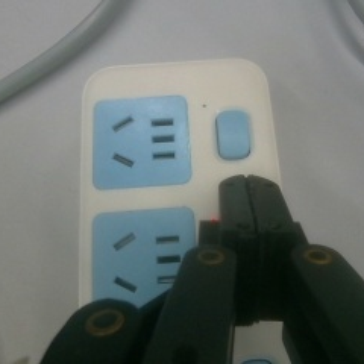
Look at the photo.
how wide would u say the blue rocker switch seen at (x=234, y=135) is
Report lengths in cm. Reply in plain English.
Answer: The width of the blue rocker switch seen at (x=234, y=135) is 1.2cm.
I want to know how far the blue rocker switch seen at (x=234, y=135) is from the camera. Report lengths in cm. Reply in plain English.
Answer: The camera is separated from the blue rocker switch seen at (x=234, y=135) by 11.7cm.
